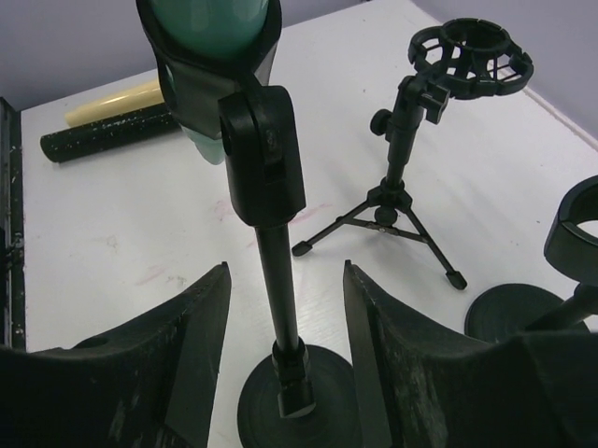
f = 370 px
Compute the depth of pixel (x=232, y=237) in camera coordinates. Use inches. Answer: 17.0 in
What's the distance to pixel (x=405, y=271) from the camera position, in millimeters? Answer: 394 mm
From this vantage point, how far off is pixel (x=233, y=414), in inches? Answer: 13.0 in
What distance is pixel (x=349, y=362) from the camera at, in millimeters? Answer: 348 mm
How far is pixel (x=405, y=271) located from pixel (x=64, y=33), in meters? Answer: 0.625 m
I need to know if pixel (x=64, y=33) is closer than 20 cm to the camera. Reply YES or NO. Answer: NO
